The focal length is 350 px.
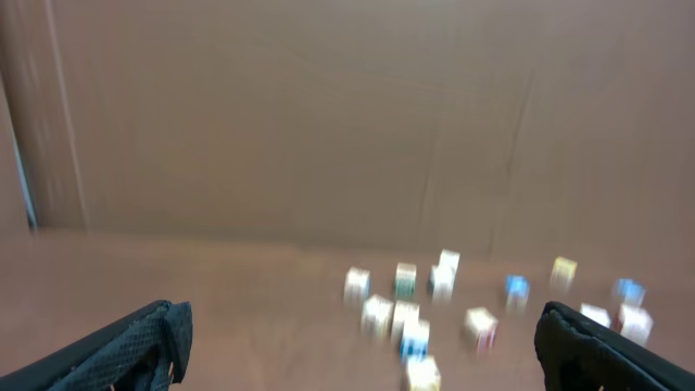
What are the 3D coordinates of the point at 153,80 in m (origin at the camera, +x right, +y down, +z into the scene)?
(-0.330, -0.196, 0.592)

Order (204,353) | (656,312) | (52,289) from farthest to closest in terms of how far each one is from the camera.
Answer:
(656,312) > (52,289) > (204,353)

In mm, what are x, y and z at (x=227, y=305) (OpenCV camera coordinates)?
(-167, 150, 484)

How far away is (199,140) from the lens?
62.5 centimetres

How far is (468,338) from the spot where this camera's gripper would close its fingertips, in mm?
421

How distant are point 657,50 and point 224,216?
0.799 m

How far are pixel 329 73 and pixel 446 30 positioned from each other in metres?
0.199

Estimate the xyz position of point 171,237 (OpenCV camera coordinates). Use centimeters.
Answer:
(-33.8, 7.7, 66.9)

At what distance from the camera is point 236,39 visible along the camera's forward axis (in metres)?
0.568

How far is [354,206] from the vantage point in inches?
26.06

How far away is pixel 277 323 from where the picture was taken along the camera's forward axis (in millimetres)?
458

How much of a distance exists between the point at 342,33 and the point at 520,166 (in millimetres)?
390

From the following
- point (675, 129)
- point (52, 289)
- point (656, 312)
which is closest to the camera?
point (52, 289)

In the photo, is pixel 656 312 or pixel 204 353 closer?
pixel 204 353

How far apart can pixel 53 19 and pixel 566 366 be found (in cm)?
78.8

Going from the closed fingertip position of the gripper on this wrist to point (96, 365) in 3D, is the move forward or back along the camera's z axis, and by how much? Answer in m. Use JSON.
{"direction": "back", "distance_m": 0.026}

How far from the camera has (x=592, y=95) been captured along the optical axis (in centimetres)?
59.6

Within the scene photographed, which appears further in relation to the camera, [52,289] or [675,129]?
[675,129]

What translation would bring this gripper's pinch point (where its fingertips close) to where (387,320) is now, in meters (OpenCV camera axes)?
(0.050, 0.125, 0.354)

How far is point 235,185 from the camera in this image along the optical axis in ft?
2.136

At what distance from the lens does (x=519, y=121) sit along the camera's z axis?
60.9 centimetres

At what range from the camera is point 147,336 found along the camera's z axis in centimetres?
8.4

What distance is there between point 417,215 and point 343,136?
203mm

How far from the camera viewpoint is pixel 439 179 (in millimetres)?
642

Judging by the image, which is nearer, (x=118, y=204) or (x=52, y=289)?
(x=52, y=289)

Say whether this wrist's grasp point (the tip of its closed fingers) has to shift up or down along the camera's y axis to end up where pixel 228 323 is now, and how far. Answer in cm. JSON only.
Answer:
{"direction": "down", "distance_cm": 12.9}
